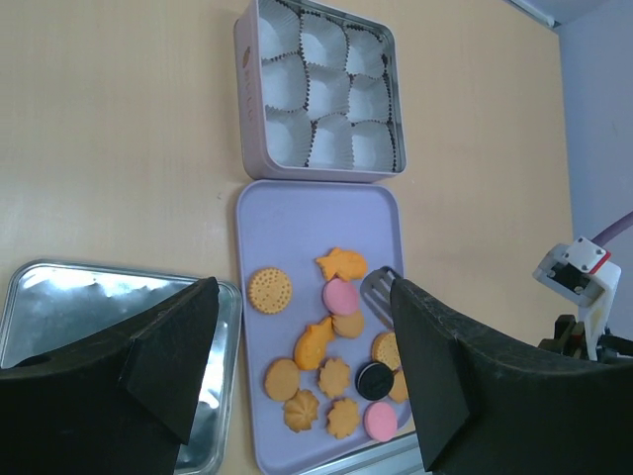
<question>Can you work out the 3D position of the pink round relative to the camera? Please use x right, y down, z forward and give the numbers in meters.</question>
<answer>(0.026, 0.060, 0.445)</answer>
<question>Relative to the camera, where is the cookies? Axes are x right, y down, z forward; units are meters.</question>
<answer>(-0.005, 0.107, 0.420)</answer>
